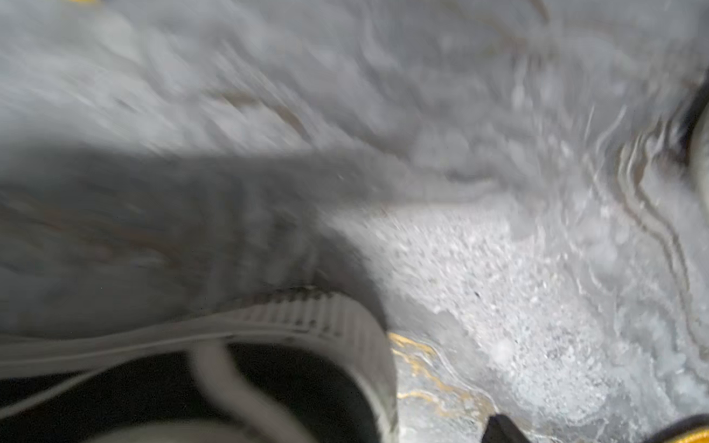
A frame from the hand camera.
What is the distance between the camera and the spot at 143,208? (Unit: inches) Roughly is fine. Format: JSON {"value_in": 6}
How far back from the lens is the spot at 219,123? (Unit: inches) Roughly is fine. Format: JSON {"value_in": 6}
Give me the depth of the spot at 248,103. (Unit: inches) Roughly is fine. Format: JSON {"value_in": 6}
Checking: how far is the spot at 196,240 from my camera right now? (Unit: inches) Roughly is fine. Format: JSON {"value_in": 6}
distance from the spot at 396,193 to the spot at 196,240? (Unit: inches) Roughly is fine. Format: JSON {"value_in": 3}
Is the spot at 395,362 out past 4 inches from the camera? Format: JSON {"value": true}
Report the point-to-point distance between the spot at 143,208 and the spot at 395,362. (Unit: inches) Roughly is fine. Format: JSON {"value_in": 5}
